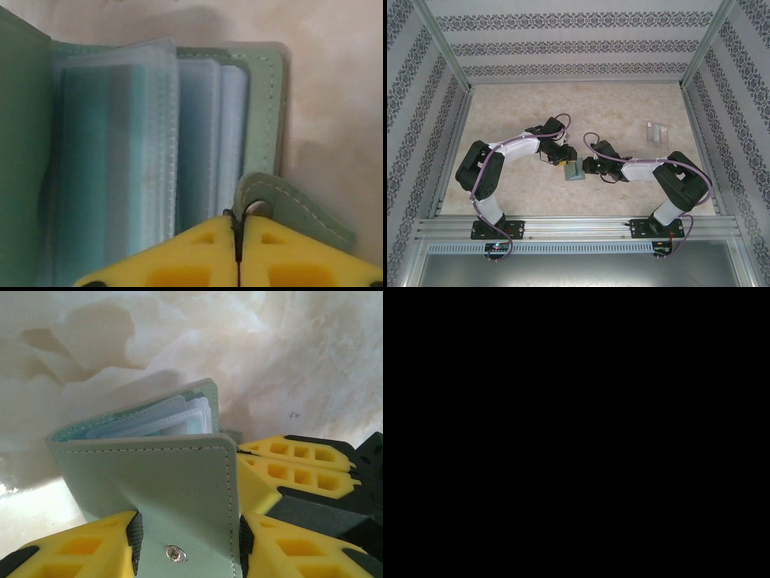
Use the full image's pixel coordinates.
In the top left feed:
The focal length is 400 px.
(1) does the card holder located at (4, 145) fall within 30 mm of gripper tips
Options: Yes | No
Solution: No
